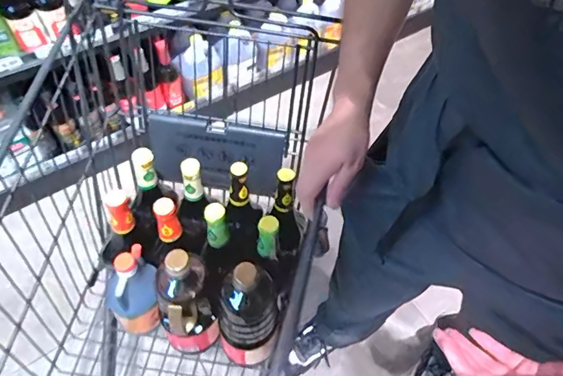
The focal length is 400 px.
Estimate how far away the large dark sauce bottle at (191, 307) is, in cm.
63.2
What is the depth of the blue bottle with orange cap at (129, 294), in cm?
65.5
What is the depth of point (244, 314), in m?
0.582
